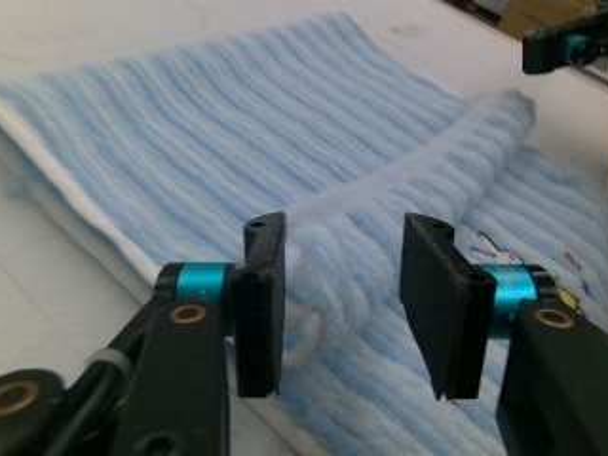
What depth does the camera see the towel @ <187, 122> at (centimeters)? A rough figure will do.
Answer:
20 centimeters
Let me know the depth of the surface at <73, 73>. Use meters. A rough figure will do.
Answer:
0.18 meters
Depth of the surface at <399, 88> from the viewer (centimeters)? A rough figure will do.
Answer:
28 centimeters
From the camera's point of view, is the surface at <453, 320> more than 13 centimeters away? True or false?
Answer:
False
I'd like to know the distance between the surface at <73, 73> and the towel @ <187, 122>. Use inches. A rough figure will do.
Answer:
2 inches
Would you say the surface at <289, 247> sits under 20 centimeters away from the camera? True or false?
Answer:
True
